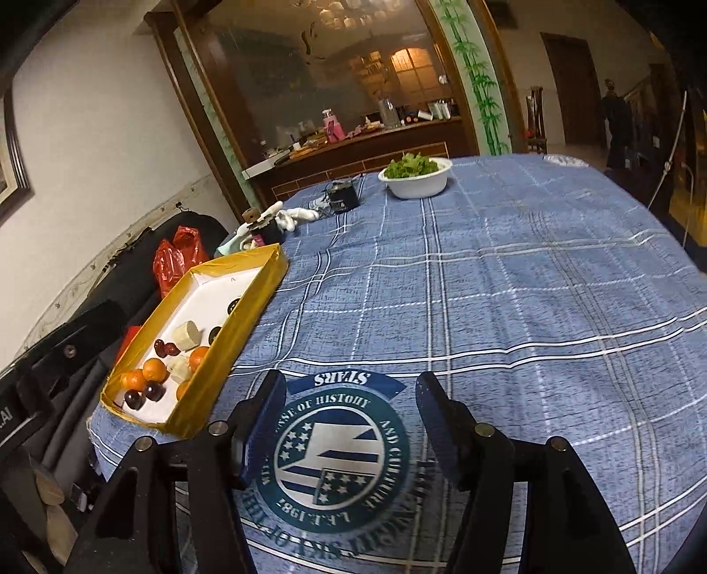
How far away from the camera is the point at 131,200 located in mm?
1094

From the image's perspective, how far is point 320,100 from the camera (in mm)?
1150

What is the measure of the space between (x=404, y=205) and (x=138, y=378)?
51.0 cm

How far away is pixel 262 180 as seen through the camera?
1357 mm

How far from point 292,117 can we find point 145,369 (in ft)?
4.969

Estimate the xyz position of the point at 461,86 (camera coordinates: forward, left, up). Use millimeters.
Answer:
(793, -472, 920)

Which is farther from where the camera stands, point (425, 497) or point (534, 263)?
point (534, 263)

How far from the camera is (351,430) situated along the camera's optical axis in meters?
0.181

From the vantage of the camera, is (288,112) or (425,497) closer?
(425,497)

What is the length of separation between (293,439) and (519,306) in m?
0.222

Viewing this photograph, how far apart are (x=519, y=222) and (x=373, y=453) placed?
333 millimetres

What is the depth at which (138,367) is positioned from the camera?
333mm

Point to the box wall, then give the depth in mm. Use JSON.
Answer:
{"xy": [229, 353], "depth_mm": 272}

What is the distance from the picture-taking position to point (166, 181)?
1.305 meters

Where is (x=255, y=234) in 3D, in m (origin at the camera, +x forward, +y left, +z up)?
(0.490, 0.181, 0.135)

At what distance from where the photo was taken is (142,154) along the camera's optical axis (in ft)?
3.635

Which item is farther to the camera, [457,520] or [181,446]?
[457,520]

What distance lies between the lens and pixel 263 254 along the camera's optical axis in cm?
41.8
